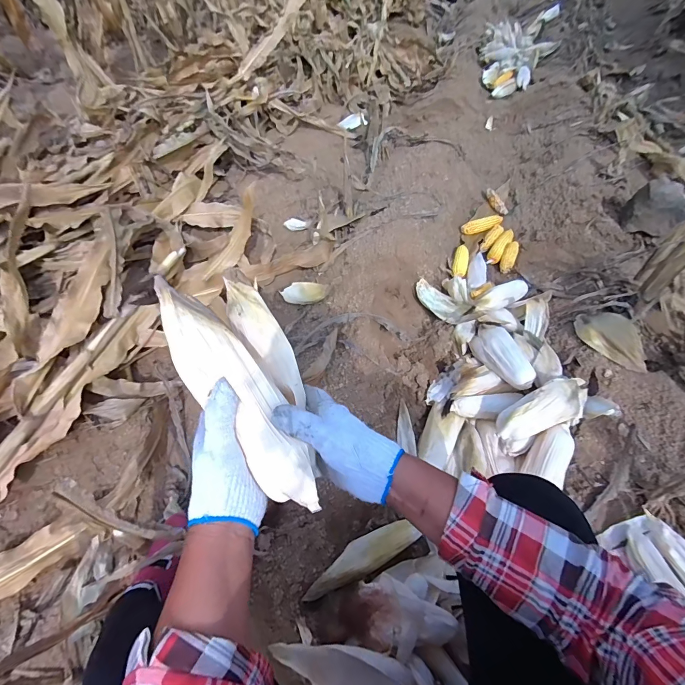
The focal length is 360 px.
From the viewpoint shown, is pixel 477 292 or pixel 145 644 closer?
pixel 145 644

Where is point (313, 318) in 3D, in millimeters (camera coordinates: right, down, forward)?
(-85, -69, 1043)

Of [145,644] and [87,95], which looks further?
[87,95]

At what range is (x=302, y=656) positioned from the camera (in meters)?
0.505

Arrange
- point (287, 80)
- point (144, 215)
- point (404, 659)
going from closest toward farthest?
point (404, 659) < point (144, 215) < point (287, 80)

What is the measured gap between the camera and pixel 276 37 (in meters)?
1.659

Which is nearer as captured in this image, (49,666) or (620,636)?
(620,636)

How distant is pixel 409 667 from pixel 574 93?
2388 mm

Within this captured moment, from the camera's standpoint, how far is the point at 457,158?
156.9cm

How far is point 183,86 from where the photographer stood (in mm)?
1570

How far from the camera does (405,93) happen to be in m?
1.999

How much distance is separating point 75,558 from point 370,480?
760 millimetres

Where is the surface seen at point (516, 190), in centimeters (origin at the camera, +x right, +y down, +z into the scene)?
(72.2, -63.2, 149.4)

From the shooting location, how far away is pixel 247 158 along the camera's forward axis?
1414 mm

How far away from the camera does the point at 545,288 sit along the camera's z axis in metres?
1.093

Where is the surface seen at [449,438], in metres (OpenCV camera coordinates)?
(0.252, 0.225, 0.850)

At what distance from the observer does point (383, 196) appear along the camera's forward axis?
1.359m

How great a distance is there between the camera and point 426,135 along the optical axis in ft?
5.054

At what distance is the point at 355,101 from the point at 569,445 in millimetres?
1853

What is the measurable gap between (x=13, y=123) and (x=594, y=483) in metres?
2.035

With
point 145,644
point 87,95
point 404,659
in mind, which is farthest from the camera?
point 87,95

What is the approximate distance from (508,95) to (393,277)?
1.781 metres

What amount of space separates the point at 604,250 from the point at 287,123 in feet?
4.904
